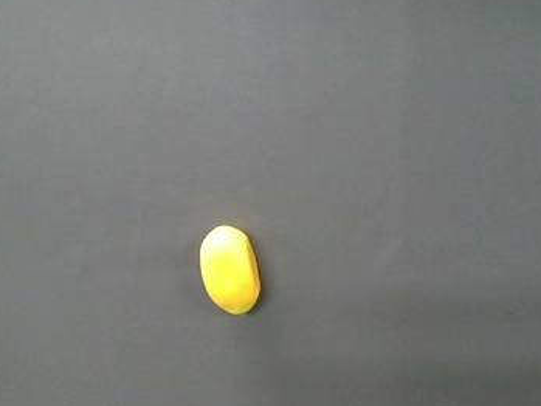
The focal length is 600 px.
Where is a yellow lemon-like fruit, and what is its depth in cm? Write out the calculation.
Position in the image: (228, 268)
Edge pixels: (221, 225), (238, 315)
Apparent size = sqrt((238 - 221)^2 + (315 - 225)^2) = 92 px
Actual size ≈ 8.7 cm
Depth = focal length * actual size / apparent size = 600 * 8.7 / 92 = 56.7 cm
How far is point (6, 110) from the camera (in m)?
0.57
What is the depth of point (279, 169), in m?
0.57
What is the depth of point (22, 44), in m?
0.56
